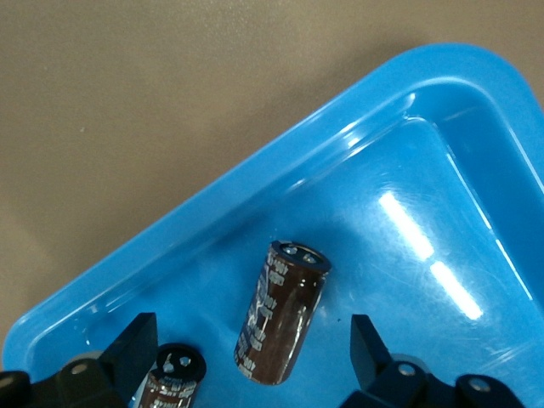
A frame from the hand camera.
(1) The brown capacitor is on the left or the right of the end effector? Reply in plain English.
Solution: I'm going with right.
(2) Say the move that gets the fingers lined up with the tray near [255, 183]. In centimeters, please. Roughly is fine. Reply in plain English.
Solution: You'd go 0 centimetres right and 7 centimetres up.
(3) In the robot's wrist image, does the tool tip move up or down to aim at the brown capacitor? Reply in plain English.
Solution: Up.
